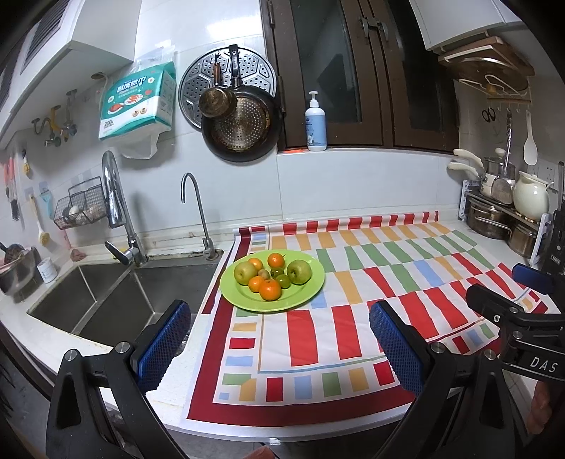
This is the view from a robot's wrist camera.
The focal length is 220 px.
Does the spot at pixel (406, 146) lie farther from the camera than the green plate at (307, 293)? Yes.
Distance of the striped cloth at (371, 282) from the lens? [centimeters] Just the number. 41.7
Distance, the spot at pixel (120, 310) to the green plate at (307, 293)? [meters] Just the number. 0.465
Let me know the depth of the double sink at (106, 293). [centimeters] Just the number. 47.9
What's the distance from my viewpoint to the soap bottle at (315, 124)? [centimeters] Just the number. 56.3
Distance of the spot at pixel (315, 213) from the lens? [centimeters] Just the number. 67.4
